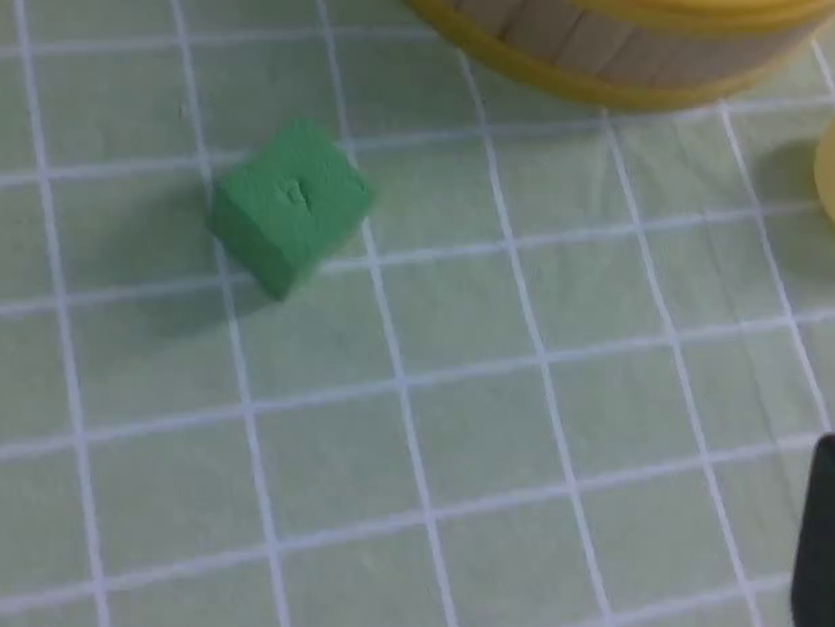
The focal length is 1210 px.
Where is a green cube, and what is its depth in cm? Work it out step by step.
Location: (294, 200)
Opposite edges: (234, 258), (342, 153)
Apparent size = √((342 − 234)² + (258 − 153)²) = 151 px
Physical size ≈ 4.7 cm
Distance = focal length × physical size / apparent size = 1210 × 4.7 / 151 = 37.7 cm
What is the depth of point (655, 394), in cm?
39.9
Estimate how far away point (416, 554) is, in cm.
35.9
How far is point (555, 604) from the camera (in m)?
0.364
